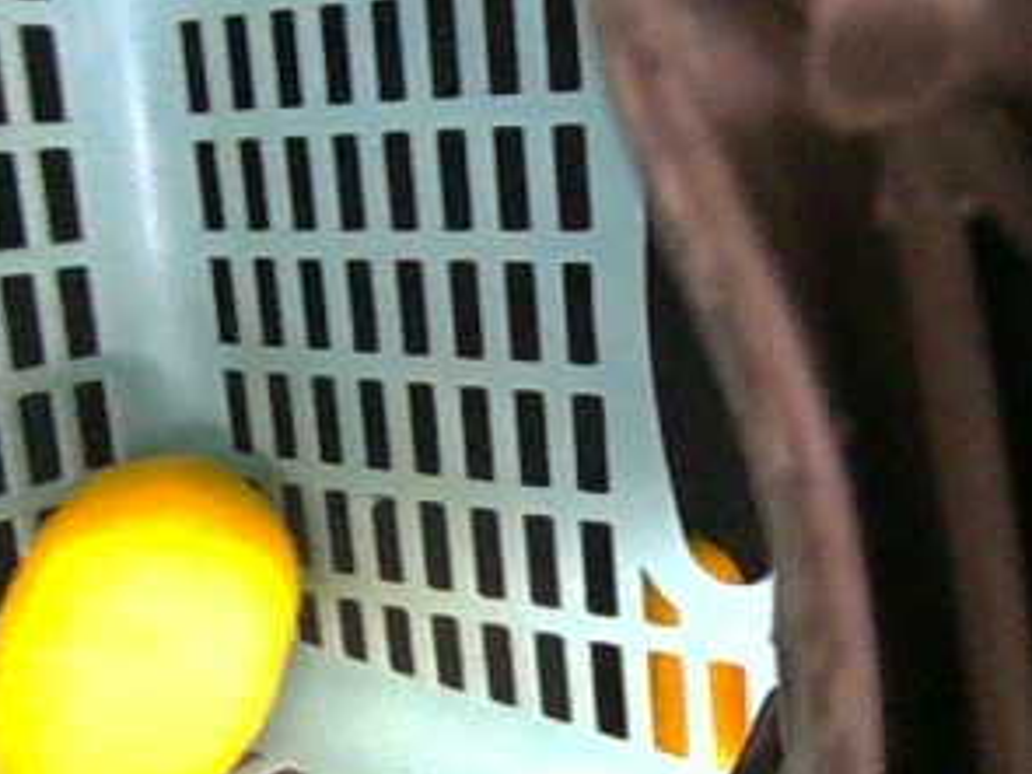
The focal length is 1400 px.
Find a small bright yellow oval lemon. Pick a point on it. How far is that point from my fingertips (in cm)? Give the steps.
Where the fingertips would meet: pixel (855, 690), depth ≈ 10.2 cm
Small bright yellow oval lemon: pixel (138, 642), depth ≈ 28.8 cm
Ahead = object depth - fingertip depth = 28.8 - 10.2 = 18.6 cm
Right of the fingertips ≈ -13.0 cm
Down from the fingertips ≈ 2.4 cm
Straight-line distance = √(ahead² + right² + down²) = √(18.6² + (-13.0)² + 2.4²) = 22.8 cm
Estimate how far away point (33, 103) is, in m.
0.306
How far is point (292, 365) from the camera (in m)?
0.319
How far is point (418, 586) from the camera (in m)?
0.319
